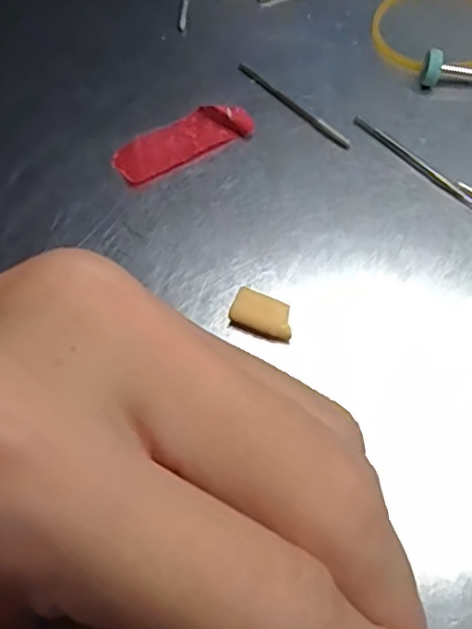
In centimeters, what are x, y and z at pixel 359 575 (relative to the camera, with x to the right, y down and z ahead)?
(1.7, 3.5, 8.7)

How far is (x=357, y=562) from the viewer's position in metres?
0.087

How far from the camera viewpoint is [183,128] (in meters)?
0.181

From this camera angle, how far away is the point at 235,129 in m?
0.179

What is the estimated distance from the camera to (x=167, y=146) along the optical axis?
178 millimetres

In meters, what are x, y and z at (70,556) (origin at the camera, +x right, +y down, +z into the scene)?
(-0.016, 0.024, 0.065)

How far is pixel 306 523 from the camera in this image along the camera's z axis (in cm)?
8.5

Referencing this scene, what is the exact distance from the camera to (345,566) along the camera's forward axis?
0.086 m

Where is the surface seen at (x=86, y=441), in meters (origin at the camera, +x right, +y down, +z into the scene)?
(-0.016, 0.014, 0.071)

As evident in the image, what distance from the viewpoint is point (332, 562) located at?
3.39 inches

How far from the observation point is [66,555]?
0.065m

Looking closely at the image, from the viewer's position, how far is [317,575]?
0.078 metres
